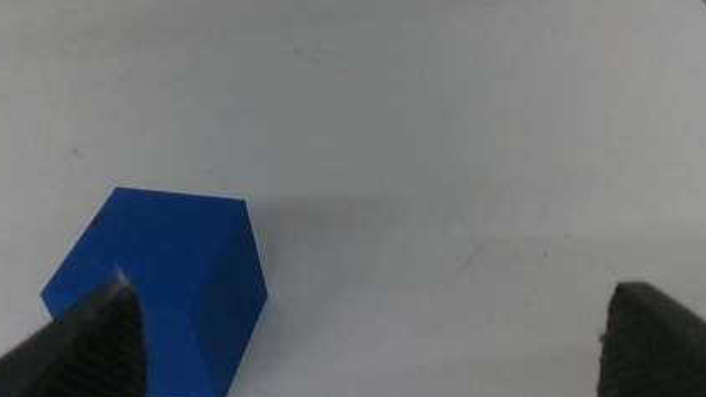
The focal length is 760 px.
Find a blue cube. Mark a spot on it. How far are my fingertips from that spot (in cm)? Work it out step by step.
Where the fingertips would meet: at (370, 337), depth ≈ 11.9 cm
Blue cube: at (162, 239), depth ≈ 24.5 cm
Ahead = object depth − fingertip depth = 24.5 − 11.9 = 12.6 cm
Right of the fingertips ≈ -5.9 cm
Down from the fingertips ≈ 0.2 cm
Distance = √(ahead² + right² + down²) = √(12.6² + (-5.9)² + 0.2²) = 13.9 cm
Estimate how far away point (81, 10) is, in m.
0.497
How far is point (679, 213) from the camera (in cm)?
29.5
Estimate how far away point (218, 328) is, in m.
0.242
